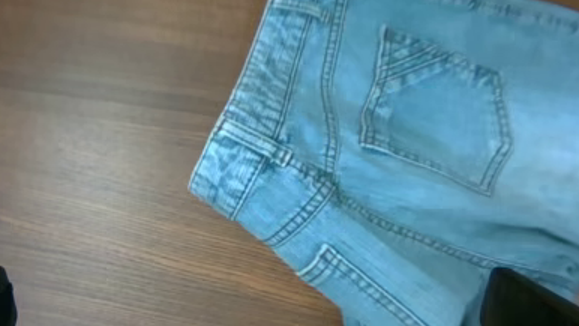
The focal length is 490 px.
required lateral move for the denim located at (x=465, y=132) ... Right
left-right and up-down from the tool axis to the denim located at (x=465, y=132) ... Right 0.18 m and down 0.11 m
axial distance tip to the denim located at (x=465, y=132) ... 0.28 m
